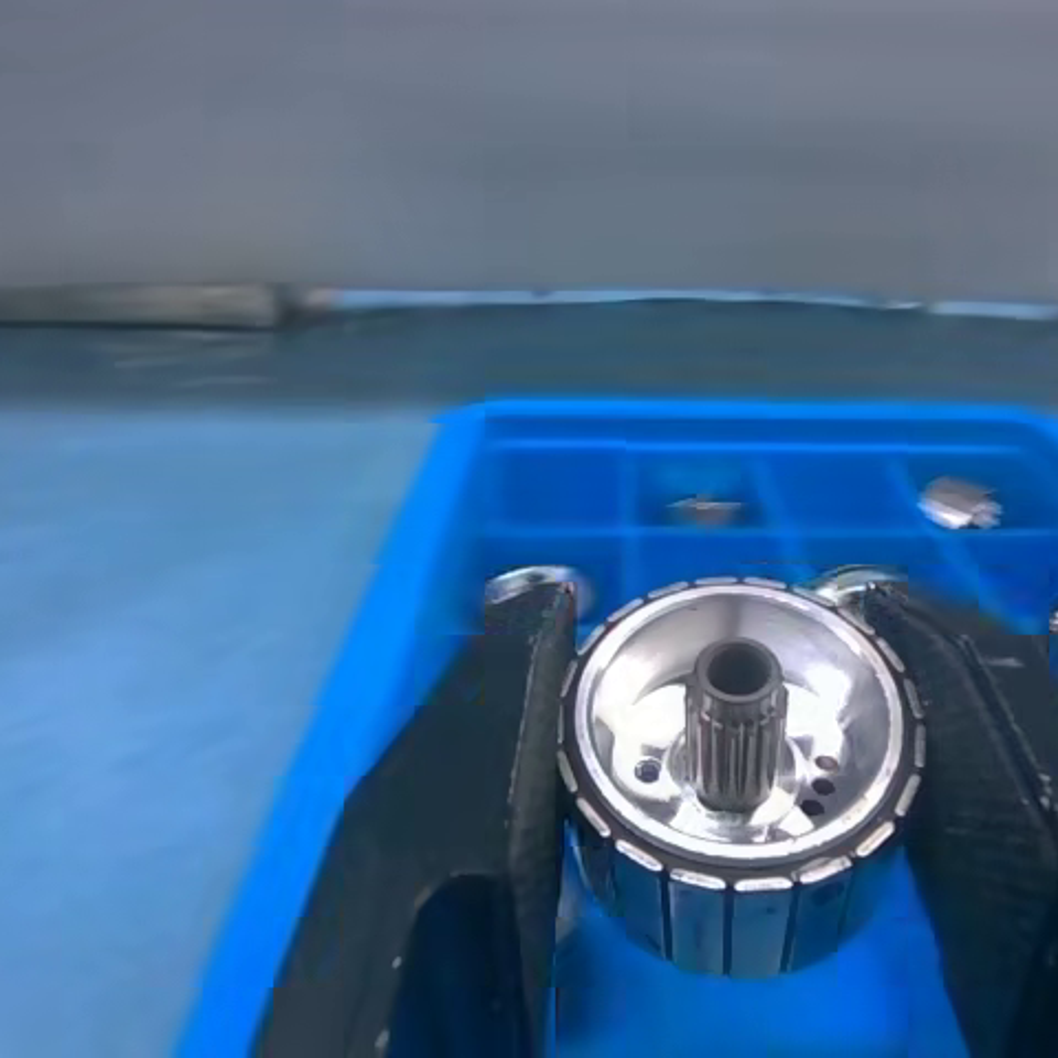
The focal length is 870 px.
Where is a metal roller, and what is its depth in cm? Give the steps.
Location: (743, 799)
Edge pixels: (716, 971), (761, 581)
Apparent span = √((761 - 716)² + (971 - 581)²) = 393 px
Physical span ≈ 3.8 cm
Distance from the camera = focal length · physical span / apparent span = 870 · 3.8 / 393 = 8.4 cm
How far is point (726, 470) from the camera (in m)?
0.34
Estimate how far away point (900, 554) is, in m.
0.30
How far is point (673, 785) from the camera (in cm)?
8.2
